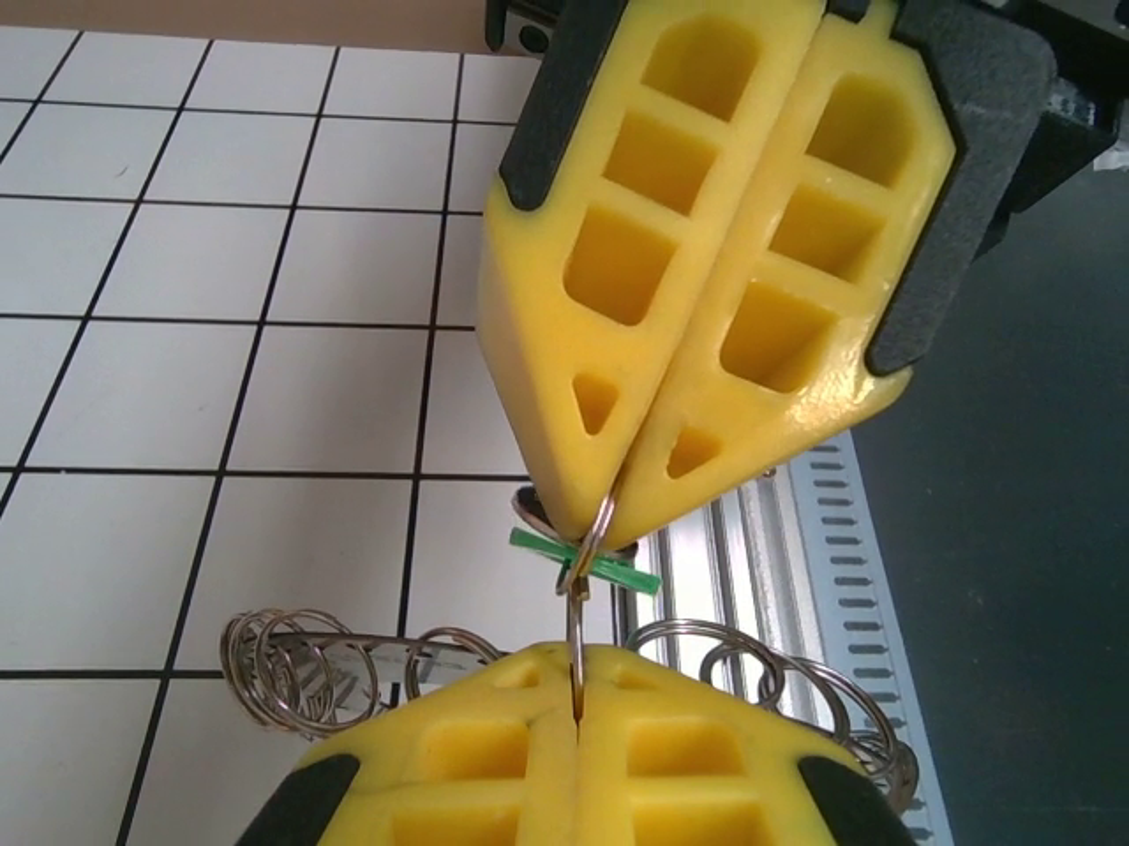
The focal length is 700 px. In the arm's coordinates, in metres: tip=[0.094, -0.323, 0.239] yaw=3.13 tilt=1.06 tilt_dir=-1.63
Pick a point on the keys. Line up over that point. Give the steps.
Keys: at (609, 566)
Where the gripper would land: (526, 823)
Gap right in the image ≈ 0.004 m
Gap up in the image ≈ 0.011 m
Image right, in the arm's axes = (cos(yaw), sin(yaw)) = (cos(3.13), sin(3.13)) = (-1.000, 0.012)
Image up, in the arm's axes = (-sin(yaw), cos(yaw)) = (-0.012, -1.000)
Move = gap right × image right + gap up × image up = 0.004 × (-1.000, 0.012) + 0.011 × (-0.012, -1.000) = (-0.004, -0.011) m
Goal = tip + move = (0.094, -0.323) + (-0.004, -0.011) = (0.090, -0.334) m
Length of the move = √((-0.004)² + (-0.011)²) = 0.012 m
Lined up already (within 0.02 m)? 0.012 < 0.02, so yes
